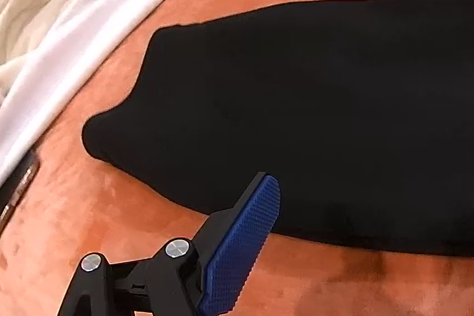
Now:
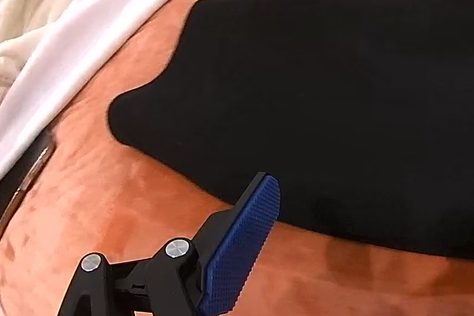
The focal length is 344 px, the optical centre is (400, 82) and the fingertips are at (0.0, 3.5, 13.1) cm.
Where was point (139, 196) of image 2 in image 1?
[111, 203]
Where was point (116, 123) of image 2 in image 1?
[91, 141]
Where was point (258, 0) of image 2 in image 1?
[216, 25]
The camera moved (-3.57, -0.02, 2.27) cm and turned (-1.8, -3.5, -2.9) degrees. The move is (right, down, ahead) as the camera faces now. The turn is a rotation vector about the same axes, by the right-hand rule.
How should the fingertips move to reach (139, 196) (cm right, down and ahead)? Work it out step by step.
Same point in image 1: (111, 203)
Lens distortion: too large to triangulate
Estimated depth ≈ 15.9 cm
Right of the camera ≈ -16.3 cm
Down from the camera ≈ 7.1 cm
Offset = (right, down, depth) - fingertips = (-16.3, 7.1, 15.9) - (0.0, 3.5, 13.1) = (-16.3, 3.6, 2.8) cm
Between the fingers? no
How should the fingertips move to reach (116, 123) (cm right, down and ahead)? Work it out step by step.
Same point in image 1: (91, 141)
Lens distortion: too large to triangulate
Estimated depth ≈ 18.3 cm
Right of the camera ≈ -20.5 cm
Down from the camera ≈ 3.0 cm
Offset = (right, down, depth) - fingertips = (-20.5, 3.0, 18.3) - (0.0, 3.5, 13.1) = (-20.5, -0.5, 5.2) cm
Between the fingers? no
